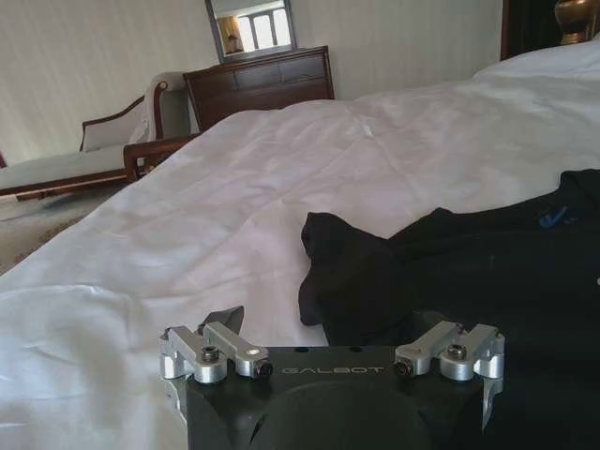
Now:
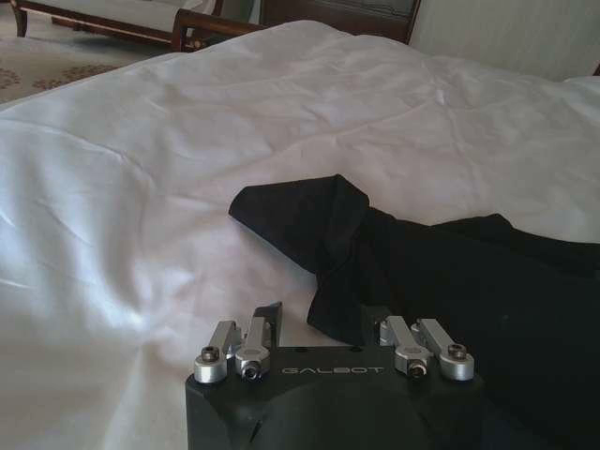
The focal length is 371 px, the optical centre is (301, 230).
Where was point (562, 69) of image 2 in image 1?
[472, 67]
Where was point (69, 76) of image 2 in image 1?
[44, 240]
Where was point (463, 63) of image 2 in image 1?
[381, 95]
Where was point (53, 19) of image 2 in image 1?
[19, 197]
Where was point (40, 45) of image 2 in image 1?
[13, 223]
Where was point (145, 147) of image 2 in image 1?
[115, 271]
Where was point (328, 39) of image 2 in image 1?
[259, 121]
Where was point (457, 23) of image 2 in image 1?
[368, 66]
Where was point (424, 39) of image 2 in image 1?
[346, 89]
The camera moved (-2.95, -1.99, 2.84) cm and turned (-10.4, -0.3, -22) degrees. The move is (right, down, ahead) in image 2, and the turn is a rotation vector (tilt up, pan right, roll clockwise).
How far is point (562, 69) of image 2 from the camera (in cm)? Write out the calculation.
Same point in image 1: (472, 67)
Lens distortion: small
Without the rotation = (472, 67) rotated by (10.4, 0.3, 22) degrees = (555, 67)
Disparity in x = 555 - 562 = -7 px, too small to triangulate
Depth ≈ 300.0 cm
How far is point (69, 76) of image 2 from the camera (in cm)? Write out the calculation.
Same point in image 1: (44, 240)
Lens distortion: small
Without the rotation = (44, 240) rotated by (10.4, 0.3, 22) degrees = (66, 73)
Disparity in x = 66 - 69 = -3 px, too small to triangulate
Depth ≈ 230.3 cm
